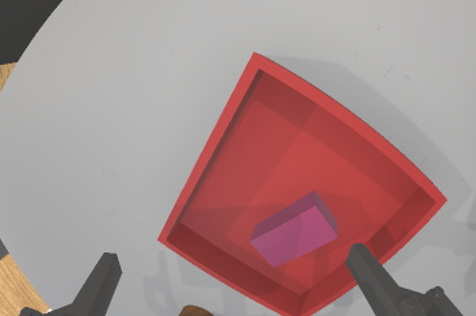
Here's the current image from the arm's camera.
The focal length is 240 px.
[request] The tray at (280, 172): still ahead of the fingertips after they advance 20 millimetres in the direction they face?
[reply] Yes.
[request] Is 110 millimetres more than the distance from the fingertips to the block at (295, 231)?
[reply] Yes.
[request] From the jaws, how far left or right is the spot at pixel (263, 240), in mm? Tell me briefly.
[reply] Estimate: 19 millimetres to the right.
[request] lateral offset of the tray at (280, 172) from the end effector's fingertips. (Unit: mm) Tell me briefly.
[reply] Looks like 27 millimetres to the right.
